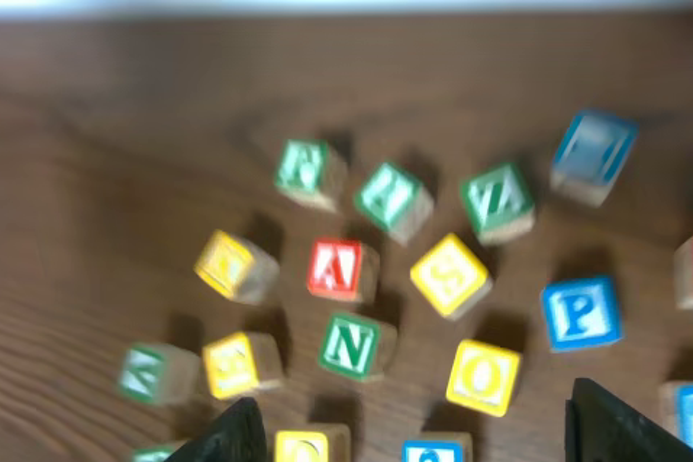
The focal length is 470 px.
[request] Leave the leftmost of the two items and take the other. Which one gets taken, the green-edged cube @ (496, 194) or the green-framed cube @ (360, 339)?
[reply] The green-edged cube.
[request] Suppose the green-framed cube @ (360, 339) is dragged straight away from the yellow block @ (480, 390). Which way does it move in the camera's view, right or left?
[reply] Left.
[request] Suppose two copies of the green-edged cube @ (496, 194) slid sideways at the same speed in opposite directions. Which way, right or left, is the one that exits the photo first going?
[reply] Right.
[request] If each object's y is its pixel distance from the top edge of the image, which is nearer zero, the green-framed cube @ (360, 339) or the green-edged cube @ (496, 194)?
[reply] The green-edged cube.
